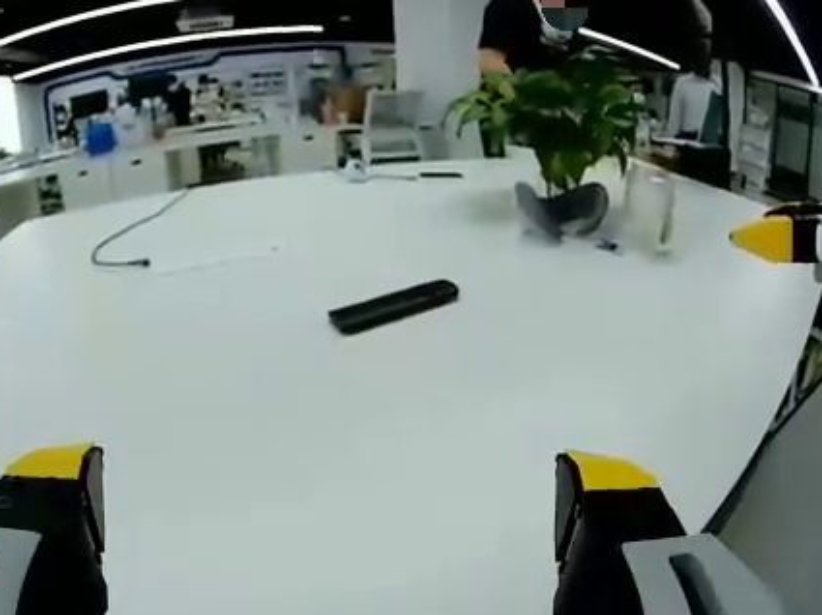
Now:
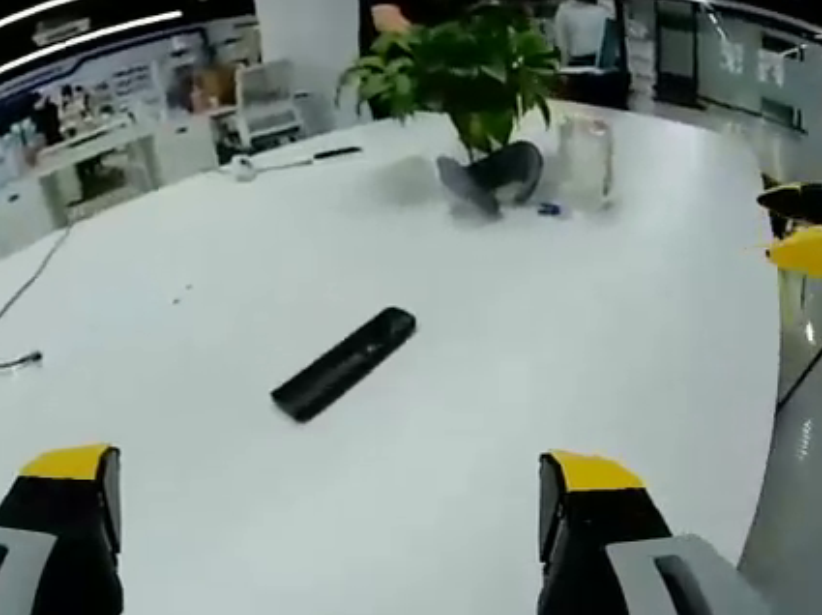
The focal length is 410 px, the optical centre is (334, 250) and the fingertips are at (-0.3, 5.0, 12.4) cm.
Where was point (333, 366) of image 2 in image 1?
[383, 305]
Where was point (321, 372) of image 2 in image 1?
[372, 307]
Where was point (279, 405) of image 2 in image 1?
[331, 320]
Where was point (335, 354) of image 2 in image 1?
[387, 298]
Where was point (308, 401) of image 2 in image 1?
[355, 321]
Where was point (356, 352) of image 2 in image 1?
[405, 300]
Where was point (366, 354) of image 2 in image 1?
[413, 303]
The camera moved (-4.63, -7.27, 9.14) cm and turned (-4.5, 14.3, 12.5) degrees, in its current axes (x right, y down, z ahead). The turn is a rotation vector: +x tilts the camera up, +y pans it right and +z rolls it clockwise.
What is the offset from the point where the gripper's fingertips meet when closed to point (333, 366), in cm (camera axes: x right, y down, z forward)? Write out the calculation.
Same point in image 1: (383, 305)
Lens distortion: small
Without the rotation = (383, 305) rotated by (4.5, -14.3, -12.5) degrees = (288, 272)
Parallax in y = 272 - 366 = -94 px
Pixels from centre = 272 - 250 = 22 px
Depth = (focal length * move down - pixels from centre * move ahead) / parallax = (410 * (-7.27) - 22 * 9.14) / (-94) = (-2980.7 - 201.08) / (-94) = -3181.78 / (-94) = 33.8 cm
Right of the camera ≈ -0.1 cm
Down from the camera ≈ 9.9 cm
From the fingertips = (right, down, depth) - fingertips = (-0.1, 9.9, 33.8) - (-0.3, 5.0, 12.4) = (0.2, 4.9, 21.4) cm
Is that point where the fingertips would close? no
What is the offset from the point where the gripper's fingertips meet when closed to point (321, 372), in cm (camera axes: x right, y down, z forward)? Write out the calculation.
Same point in image 1: (372, 307)
Lens distortion: small
Without the rotation = (372, 307) rotated by (4.5, -14.3, -12.5) degrees = (278, 276)
Parallax in y = 276 - 372 = -96 px
Pixels from centre = 276 - 250 = 26 px
Depth = (focal length * move down - pixels from centre * move ahead) / parallax = (410 * (-7.27) - 26 * 9.14) / (-96) = (-2980.7 - 237.64) / (-96) = -3218.34 / (-96) = 33.5 cm
Right of the camera ≈ -1.1 cm
Down from the camera ≈ 10.3 cm
From the fingertips = (right, down, depth) - fingertips = (-1.1, 10.3, 33.5) - (-0.3, 5.0, 12.4) = (-0.8, 5.3, 21.1) cm
Is that point where the fingertips would close? no
